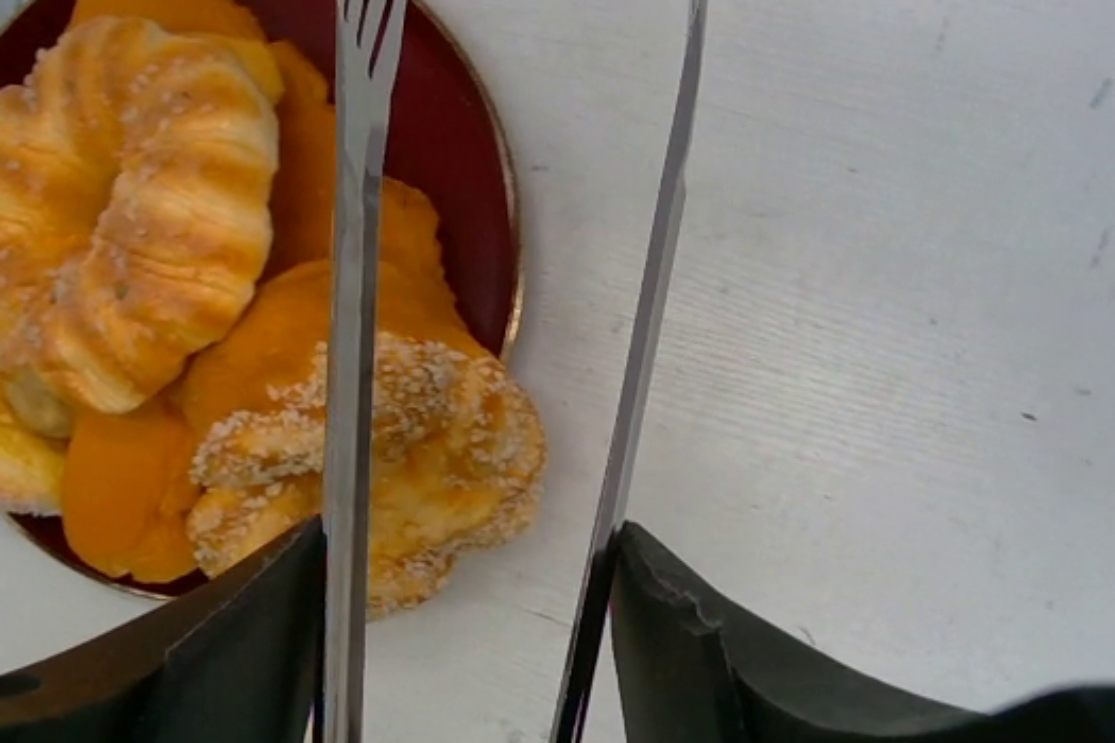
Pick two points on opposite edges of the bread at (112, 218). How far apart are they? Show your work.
Real size ≈ 13.1 cm
Edges: (52, 393), (176, 37)
Apparent size = √((176 - 52)² + (393 - 37)²) = 377 px
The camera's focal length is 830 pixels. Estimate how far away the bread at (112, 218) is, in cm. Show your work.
Depth = focal length × real size / apparent size = 830 × 13.1 / 377 = 28.8 cm
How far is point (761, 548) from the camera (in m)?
0.35
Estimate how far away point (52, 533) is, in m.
0.39
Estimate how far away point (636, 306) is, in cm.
35.5
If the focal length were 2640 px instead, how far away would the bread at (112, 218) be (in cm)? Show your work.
Depth = focal length × real size / apparent size = 2640 × 13.1 / 377 = 91.7 cm
